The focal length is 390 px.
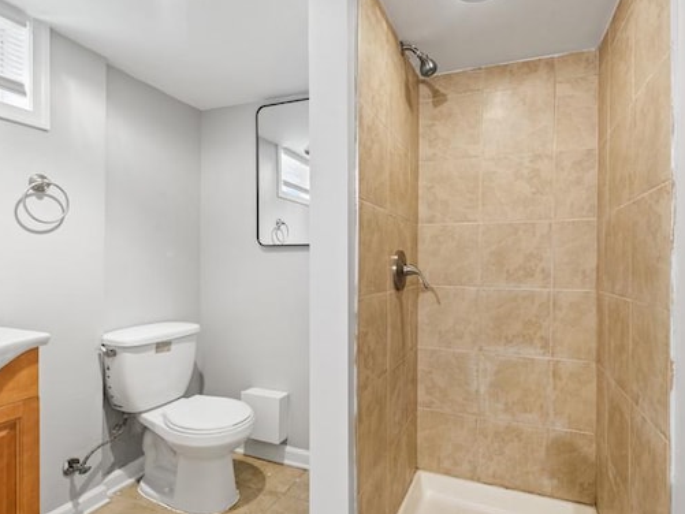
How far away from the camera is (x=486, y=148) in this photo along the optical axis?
1.77m

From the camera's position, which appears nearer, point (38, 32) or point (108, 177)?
point (38, 32)

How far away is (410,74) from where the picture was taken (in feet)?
5.81

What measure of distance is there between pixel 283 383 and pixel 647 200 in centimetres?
195

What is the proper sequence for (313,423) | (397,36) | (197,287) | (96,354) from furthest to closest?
(197,287)
(96,354)
(397,36)
(313,423)

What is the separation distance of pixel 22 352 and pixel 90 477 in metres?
0.91

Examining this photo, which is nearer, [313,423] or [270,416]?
[313,423]

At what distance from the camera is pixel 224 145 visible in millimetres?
2515

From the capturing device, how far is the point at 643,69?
1074 mm

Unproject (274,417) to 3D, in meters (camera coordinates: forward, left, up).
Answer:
(2.21, 0.38, -0.90)

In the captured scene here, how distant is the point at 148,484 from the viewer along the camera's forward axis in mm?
2012

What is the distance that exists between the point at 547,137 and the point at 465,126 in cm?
36

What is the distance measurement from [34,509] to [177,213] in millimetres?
1518

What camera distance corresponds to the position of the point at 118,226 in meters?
2.09

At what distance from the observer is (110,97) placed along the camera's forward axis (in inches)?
81.1

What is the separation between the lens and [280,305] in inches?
91.9

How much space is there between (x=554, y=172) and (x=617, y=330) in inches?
28.3

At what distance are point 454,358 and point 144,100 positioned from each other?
2.13 meters

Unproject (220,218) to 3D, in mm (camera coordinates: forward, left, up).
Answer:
(2524, 756, 242)

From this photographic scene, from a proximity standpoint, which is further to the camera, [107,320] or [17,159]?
[107,320]

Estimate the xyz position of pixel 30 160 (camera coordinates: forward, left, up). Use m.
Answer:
(1.70, 1.27, 0.39)

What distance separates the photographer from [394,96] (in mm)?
1521

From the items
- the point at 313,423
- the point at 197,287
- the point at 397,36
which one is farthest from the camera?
the point at 197,287
